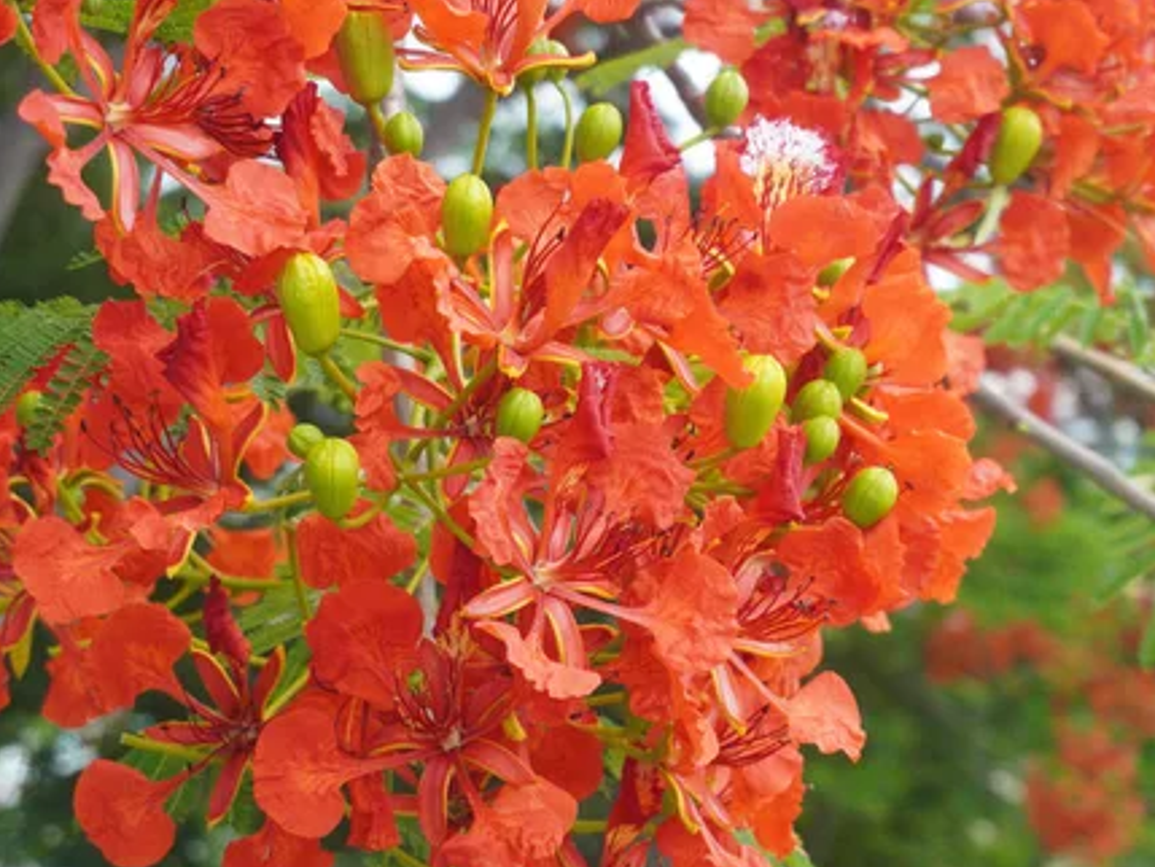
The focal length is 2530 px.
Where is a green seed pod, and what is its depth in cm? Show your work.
Location: (310, 302)
Opposite edges: (302, 254), (321, 354)
Apparent size = sqrt((321 - 302)^2 + (354 - 254)^2) = 102 px
Actual size: about 2.4 cm
Distance = focal length * actual size / apparent size = 2530 * 2.4 / 102 = 59.5 cm
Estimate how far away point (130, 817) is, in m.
0.642
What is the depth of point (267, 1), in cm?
59.6
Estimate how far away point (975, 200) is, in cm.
78.3
